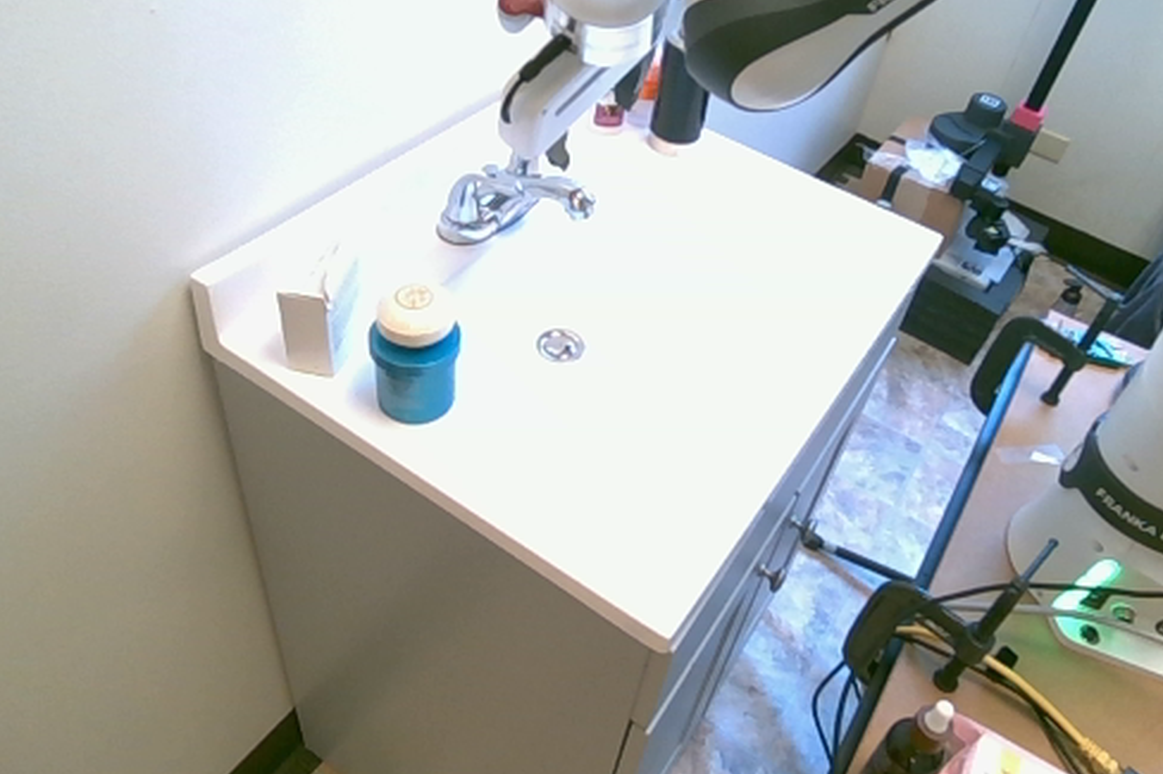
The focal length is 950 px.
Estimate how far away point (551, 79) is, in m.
0.674
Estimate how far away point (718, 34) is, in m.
0.548
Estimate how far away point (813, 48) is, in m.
0.545
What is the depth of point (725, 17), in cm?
54.6
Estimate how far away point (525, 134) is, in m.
0.694
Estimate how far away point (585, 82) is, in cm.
71.2
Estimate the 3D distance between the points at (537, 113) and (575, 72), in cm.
4.1
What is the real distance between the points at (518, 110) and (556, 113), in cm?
3.7
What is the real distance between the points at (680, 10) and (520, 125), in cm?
17.7
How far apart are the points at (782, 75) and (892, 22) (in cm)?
6.8
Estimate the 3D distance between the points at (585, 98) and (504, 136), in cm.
6.9
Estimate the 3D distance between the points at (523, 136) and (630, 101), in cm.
18.2
